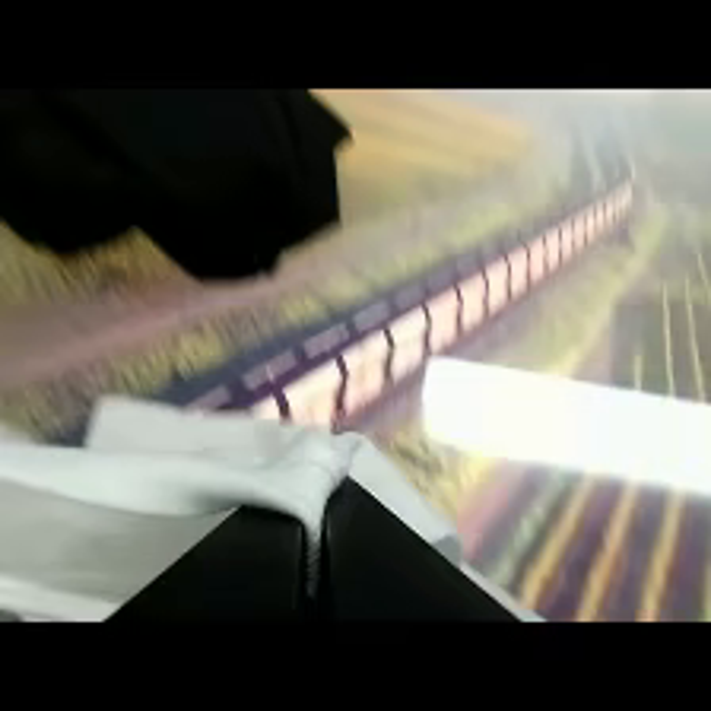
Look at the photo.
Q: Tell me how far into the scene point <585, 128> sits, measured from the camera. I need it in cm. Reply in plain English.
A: The distance from the camera to point <585, 128> is 61.9 cm.
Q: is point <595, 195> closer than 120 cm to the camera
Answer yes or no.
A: yes
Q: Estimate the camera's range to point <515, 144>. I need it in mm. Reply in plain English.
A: Relative to the camera, point <515, 144> sits at a depth of 625 mm.
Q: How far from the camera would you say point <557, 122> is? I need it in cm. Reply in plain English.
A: Point <557, 122> lies at roughly 62.6 cm from the camera.
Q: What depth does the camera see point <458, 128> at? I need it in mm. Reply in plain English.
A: From where the picture was taken, point <458, 128> is about 638 mm away.
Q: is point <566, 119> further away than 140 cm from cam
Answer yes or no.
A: no
